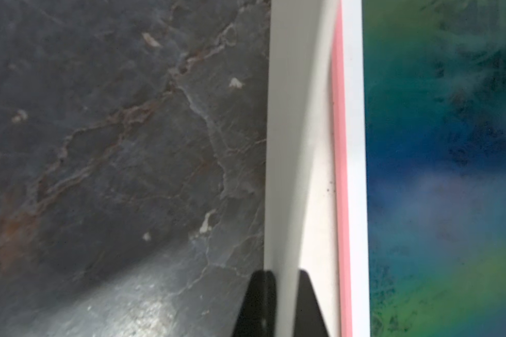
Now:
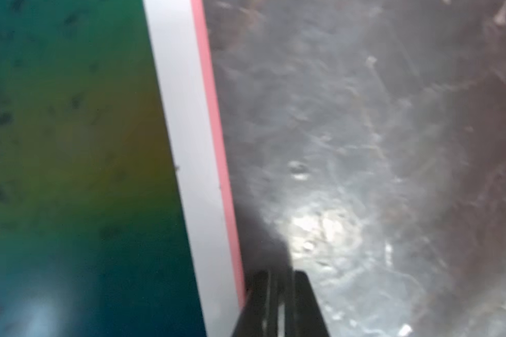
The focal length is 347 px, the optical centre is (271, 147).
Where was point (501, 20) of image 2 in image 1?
[202, 226]
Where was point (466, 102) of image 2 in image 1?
[186, 304]
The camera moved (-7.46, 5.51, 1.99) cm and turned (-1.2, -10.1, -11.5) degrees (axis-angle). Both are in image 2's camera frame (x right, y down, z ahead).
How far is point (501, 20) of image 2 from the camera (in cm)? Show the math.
Match in image 1: (202, 226)
Lens distortion: small, but non-square pixels can throw off triangulation
Depth ~ 10.2 cm
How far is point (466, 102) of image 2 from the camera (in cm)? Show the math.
Match in image 1: (186, 304)
Lens distortion: small, but non-square pixels can throw off triangulation
Depth ~ 10.2 cm
